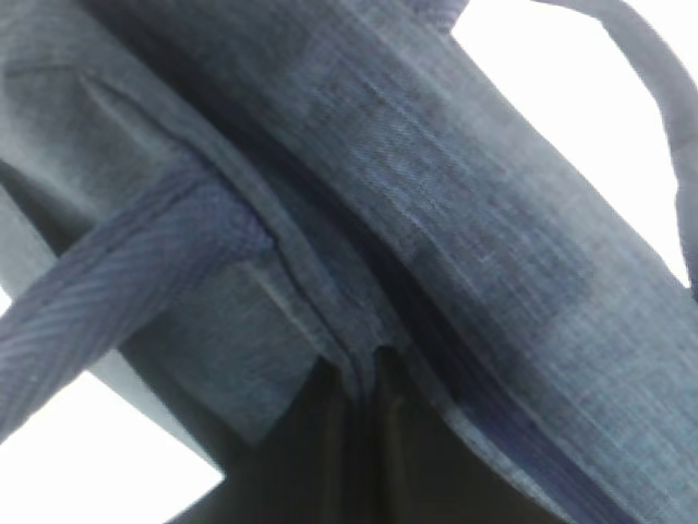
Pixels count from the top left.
(1) Work out how far the spot at column 127, row 488 is from the spot at column 283, row 495.
A) 379 mm
B) 180 mm
Solution: B)
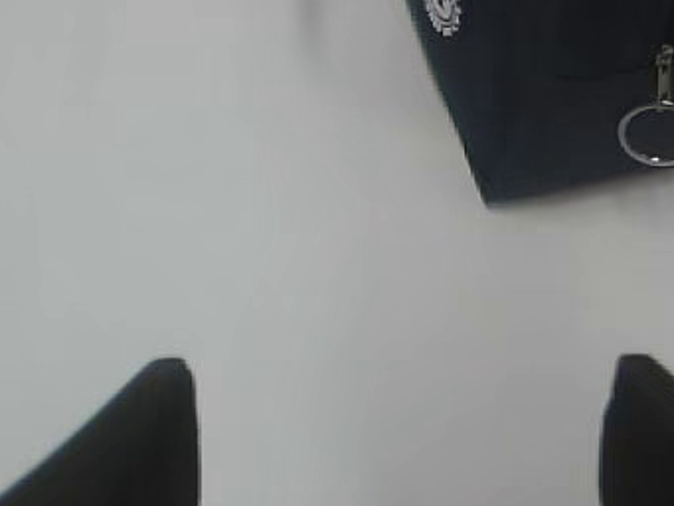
(2) Work out how far the spot at column 457, row 42 is from the spot at column 593, row 111.
A) 107 mm
B) 72 mm
C) 158 mm
D) 234 mm
Solution: B)
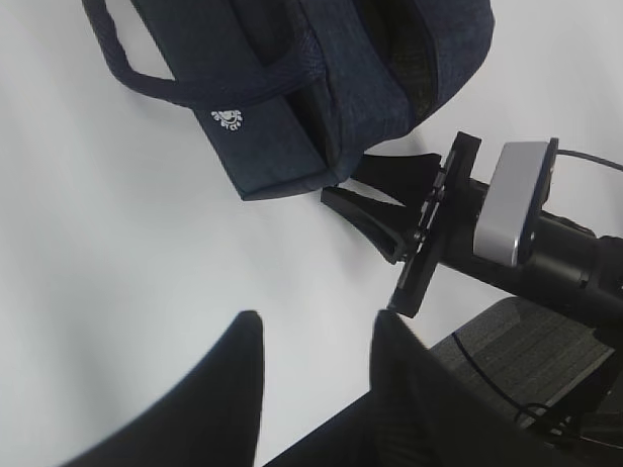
(3) Work out how far the spot at column 69, row 168 is from the spot at column 550, row 319.
A) 1078 mm
B) 1667 mm
Solution: B)
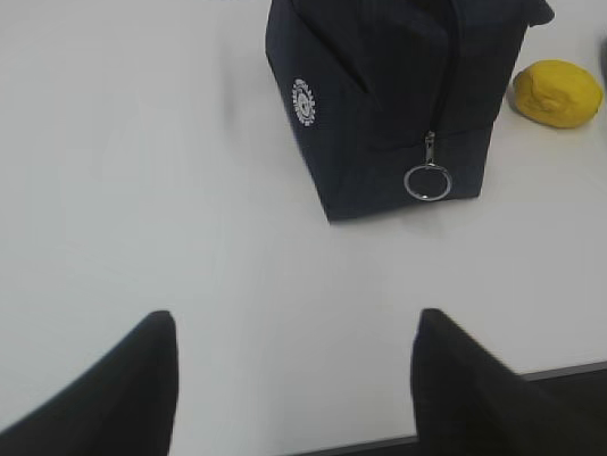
(4) Work out how far the spot at column 271, row 273 is from the spot at column 396, row 379.
A) 110 mm
B) 20 mm
C) 36 mm
D) 63 mm
Solution: A)
